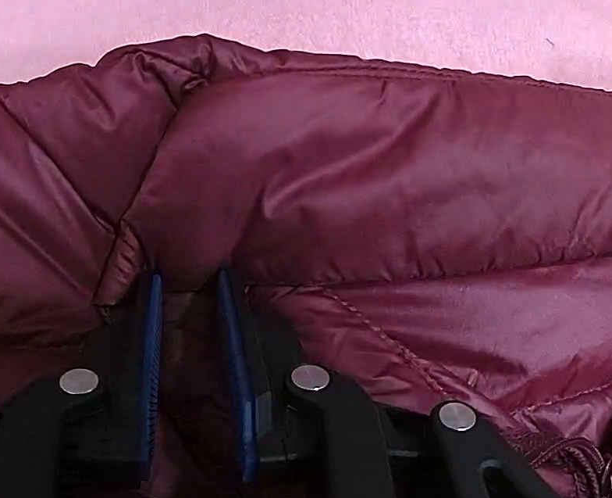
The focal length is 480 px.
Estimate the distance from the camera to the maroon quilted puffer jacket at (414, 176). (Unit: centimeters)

10.7 cm

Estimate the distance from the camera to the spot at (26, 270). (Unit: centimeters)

9.5 cm

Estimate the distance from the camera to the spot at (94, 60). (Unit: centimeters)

13.4 cm

